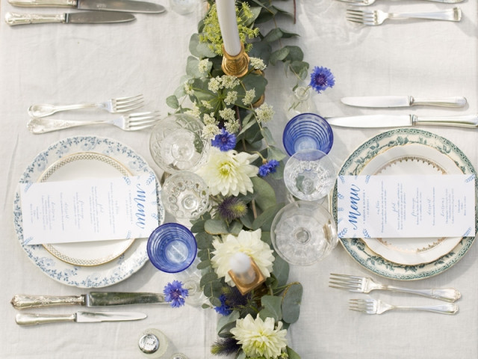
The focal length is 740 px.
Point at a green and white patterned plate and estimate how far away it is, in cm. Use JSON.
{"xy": [402, 164], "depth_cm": 115.3}
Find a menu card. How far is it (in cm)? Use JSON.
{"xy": [89, 209], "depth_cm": 117.0}
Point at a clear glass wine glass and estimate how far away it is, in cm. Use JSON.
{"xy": [303, 232], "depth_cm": 110.5}
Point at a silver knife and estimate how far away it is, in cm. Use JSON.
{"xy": [88, 299], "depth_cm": 115.4}
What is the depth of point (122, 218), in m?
1.163
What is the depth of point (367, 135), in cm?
116.5
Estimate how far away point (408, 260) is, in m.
1.136
